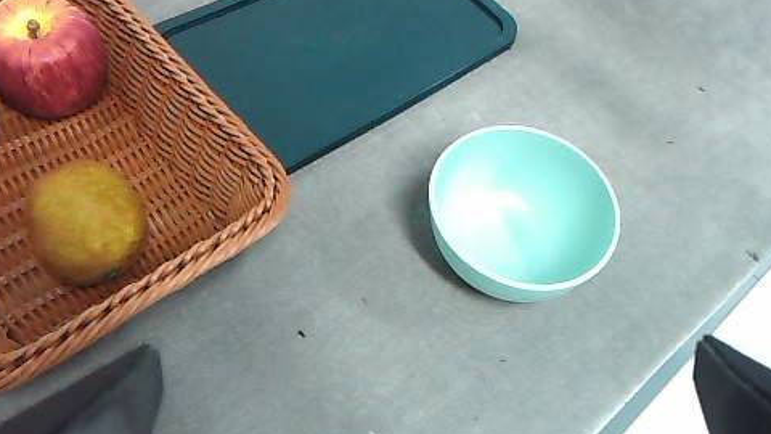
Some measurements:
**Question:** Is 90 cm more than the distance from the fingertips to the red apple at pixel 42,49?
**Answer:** yes

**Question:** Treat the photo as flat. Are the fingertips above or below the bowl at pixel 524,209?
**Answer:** below

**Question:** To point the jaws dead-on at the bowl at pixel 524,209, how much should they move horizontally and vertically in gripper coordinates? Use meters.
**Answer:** 0.064 m to the right, 0.124 m down

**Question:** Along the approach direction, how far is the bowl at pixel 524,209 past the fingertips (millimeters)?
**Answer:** ~370 mm

